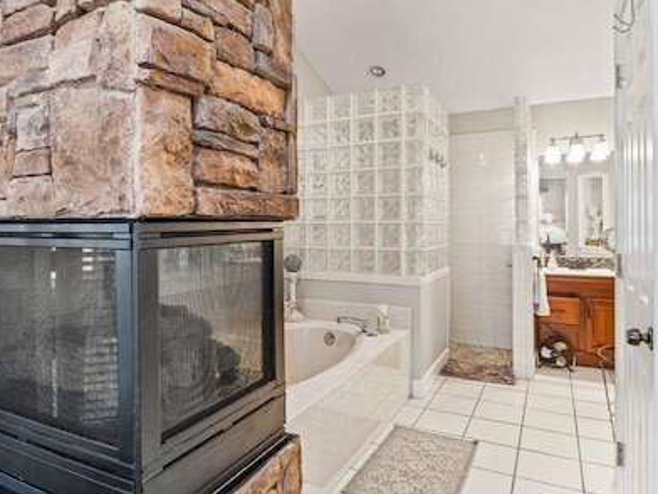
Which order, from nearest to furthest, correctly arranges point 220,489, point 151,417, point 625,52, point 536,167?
point 151,417 < point 220,489 < point 625,52 < point 536,167

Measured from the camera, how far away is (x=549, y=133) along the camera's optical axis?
4.35m

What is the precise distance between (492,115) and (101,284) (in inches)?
157

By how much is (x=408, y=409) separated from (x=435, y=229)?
139 cm

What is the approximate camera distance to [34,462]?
1.17 meters

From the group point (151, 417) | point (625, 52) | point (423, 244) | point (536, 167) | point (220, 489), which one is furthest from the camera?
point (536, 167)

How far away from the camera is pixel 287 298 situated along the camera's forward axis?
142 inches

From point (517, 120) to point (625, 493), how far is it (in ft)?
9.37

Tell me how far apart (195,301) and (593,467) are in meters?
2.35

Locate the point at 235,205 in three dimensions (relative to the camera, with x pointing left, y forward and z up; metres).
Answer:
(0.23, 1.15, 0.10)

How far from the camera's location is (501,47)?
11.1 feet

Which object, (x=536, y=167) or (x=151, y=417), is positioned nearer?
(x=151, y=417)

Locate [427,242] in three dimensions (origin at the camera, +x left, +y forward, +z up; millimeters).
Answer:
(-742, 3458, 38)

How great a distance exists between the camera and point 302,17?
3386 mm

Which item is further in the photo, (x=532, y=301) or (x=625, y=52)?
(x=532, y=301)

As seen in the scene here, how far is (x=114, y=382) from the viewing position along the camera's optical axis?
1043 mm

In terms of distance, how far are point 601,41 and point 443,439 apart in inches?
115

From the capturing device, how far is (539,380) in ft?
12.0

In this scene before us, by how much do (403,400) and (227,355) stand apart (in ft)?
7.40

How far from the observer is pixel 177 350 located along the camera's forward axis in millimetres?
1120

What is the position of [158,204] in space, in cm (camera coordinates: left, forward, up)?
(35, 95, 9)

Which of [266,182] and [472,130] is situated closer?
[266,182]

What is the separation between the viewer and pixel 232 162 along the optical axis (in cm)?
115
